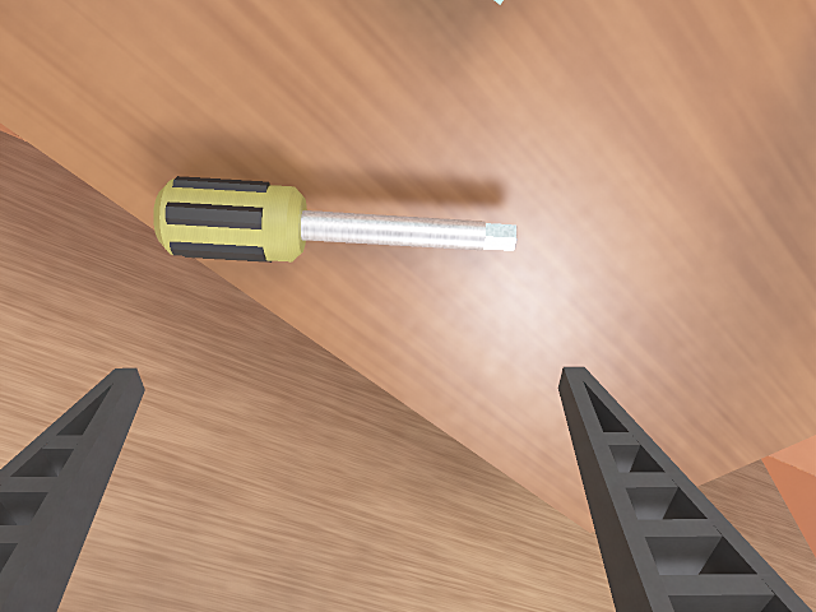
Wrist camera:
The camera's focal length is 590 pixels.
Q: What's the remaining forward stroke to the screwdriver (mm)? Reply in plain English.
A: Roughly 55 millimeters.
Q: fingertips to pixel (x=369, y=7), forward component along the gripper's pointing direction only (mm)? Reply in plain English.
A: Estimated 76 millimeters.
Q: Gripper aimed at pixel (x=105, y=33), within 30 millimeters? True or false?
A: false
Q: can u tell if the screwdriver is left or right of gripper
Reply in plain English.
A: Pretty sure it's left.
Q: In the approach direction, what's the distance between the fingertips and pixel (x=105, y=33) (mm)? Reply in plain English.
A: Pixel (x=105, y=33): 78 millimeters.
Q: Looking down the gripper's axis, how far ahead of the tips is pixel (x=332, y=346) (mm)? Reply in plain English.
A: 77 millimeters.
